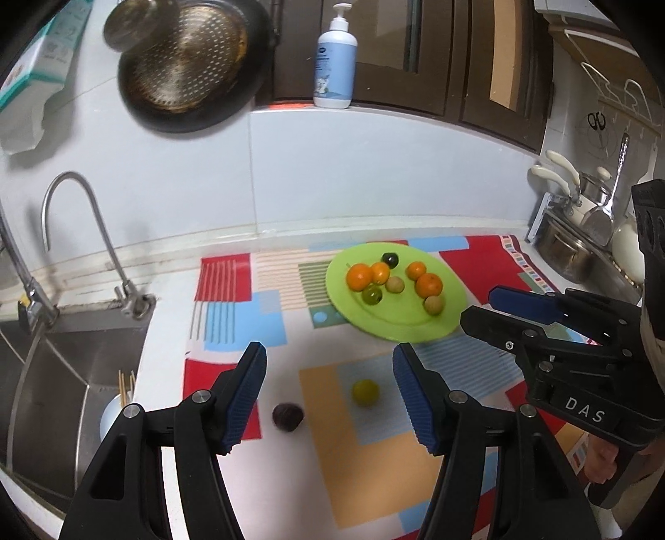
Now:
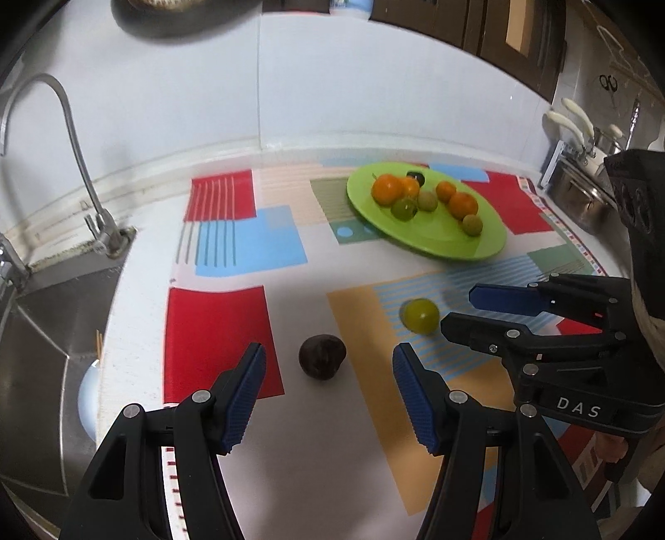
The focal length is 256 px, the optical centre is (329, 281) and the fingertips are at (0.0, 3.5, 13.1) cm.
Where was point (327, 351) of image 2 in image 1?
[293, 412]
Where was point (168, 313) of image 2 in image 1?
[184, 380]
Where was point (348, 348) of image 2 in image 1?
[308, 416]
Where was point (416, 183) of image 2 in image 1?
[387, 268]
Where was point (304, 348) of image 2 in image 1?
[276, 410]
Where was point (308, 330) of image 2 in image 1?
[281, 398]
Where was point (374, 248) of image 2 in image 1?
[342, 332]
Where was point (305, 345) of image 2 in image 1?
[277, 408]
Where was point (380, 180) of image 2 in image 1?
[353, 269]
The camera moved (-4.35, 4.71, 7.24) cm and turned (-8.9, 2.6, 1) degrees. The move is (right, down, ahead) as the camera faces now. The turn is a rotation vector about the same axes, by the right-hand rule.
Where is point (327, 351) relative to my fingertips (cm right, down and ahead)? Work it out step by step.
Match in image 1: (293, 412)
Lens distortion: too large to triangulate
Estimated depth ≈ 15.3 cm
Right of the camera = (x - centre x) · depth / focal length = (327 - 329) · 15.3 / 256 = -0.1 cm
Down from the camera = (y - centre y) · depth / focal length = (351 - 281) · 15.3 / 256 = 4.2 cm
From the fingertips = (right, down, depth) - fingertips = (-0.1, 4.2, 15.3) - (0.0, 3.5, 13.1) = (-0.1, 0.7, 2.2) cm
Would closing now pinch that exact spot? no
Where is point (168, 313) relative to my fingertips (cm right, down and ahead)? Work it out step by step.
Match in image 1: (184, 380)
Lens distortion: too large to triangulate
Estimated depth ≈ 16.9 cm
Right of the camera ≈ -12.5 cm
Down from the camera ≈ 2.4 cm
From the fingertips = (right, down, depth) - fingertips = (-12.5, 2.4, 16.9) - (0.0, 3.5, 13.1) = (-12.5, -1.1, 3.8) cm
Would closing now pinch that exact spot? no
